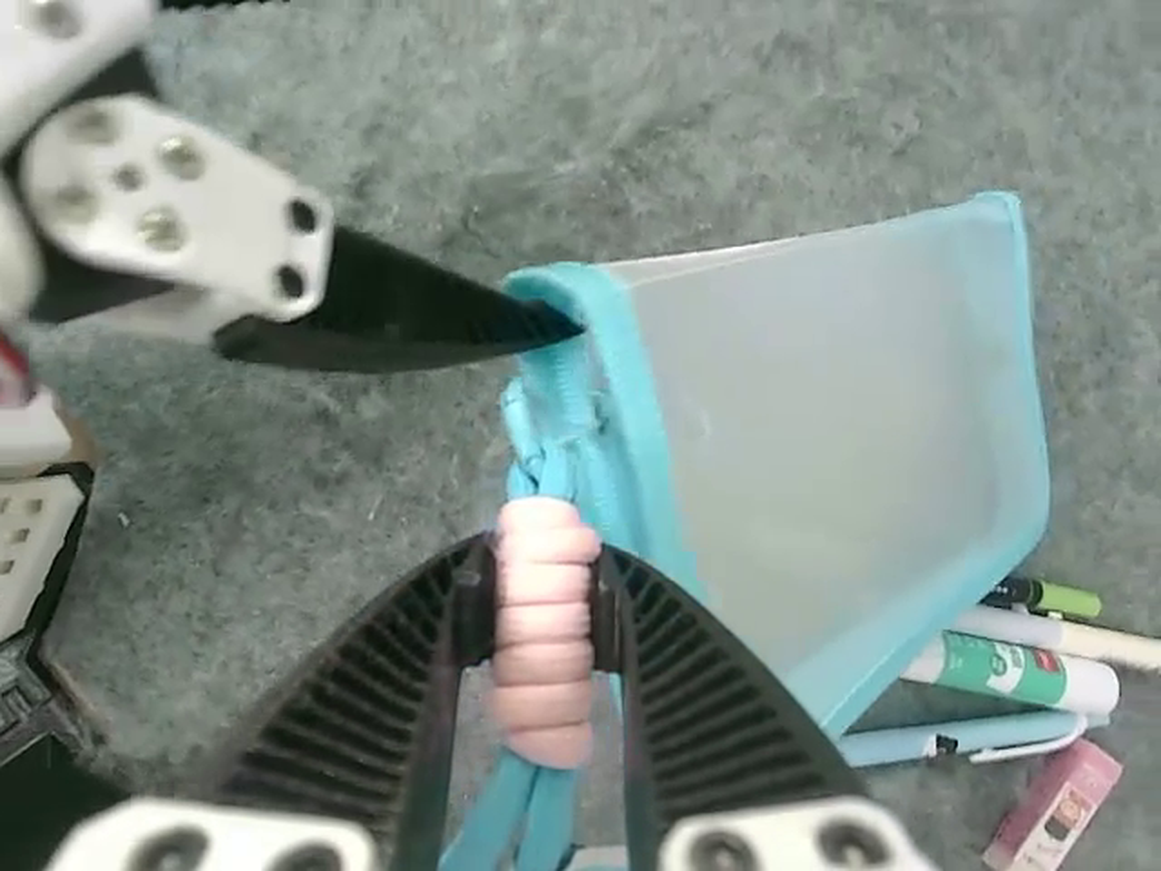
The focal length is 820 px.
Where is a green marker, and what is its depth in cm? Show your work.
Location: (969, 663)
Endpoints: (1008, 697), (1018, 646)
Size in pixels = sqrt((1018 - 1008)^2 + (697 - 646)^2) = 52 px
Actual size ≈ 1.9 cm
Depth = focal length * actual size / size in pixels = 820 * 1.9 / 52 = 30.0 cm
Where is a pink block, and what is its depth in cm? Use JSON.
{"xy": [1034, 839], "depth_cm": 30.5}
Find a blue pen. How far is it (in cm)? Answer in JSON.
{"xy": [993, 739], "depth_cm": 30.8}
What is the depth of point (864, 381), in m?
0.282
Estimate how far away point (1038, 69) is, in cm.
31.8
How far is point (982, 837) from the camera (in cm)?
31.3
